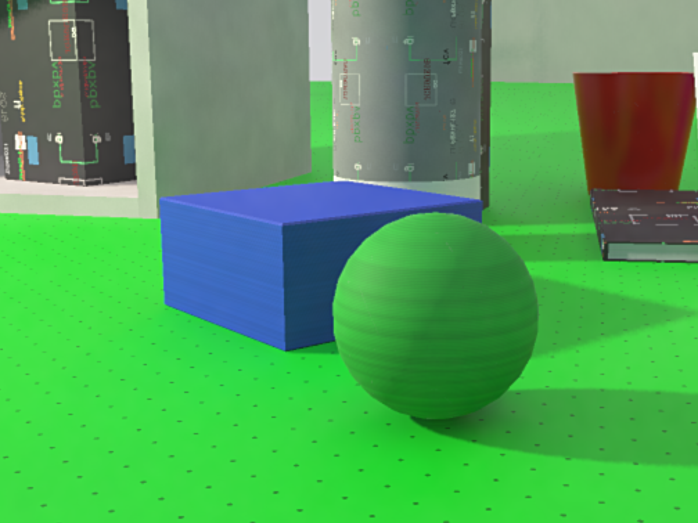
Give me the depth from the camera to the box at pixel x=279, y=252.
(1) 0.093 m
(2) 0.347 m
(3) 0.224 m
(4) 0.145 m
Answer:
2
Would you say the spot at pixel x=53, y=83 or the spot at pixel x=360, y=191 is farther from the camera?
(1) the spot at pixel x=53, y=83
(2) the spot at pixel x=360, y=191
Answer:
1
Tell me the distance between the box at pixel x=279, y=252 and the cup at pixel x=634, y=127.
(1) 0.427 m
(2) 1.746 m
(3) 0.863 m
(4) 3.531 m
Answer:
1
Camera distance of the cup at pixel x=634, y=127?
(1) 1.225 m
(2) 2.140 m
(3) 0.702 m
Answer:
3
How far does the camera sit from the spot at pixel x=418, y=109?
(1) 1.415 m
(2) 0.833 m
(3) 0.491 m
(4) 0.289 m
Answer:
3
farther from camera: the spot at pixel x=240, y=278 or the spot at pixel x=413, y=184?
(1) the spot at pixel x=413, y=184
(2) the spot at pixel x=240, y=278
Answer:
1
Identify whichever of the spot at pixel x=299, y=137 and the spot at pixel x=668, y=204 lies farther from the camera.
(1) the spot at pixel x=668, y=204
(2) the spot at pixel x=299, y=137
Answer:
2
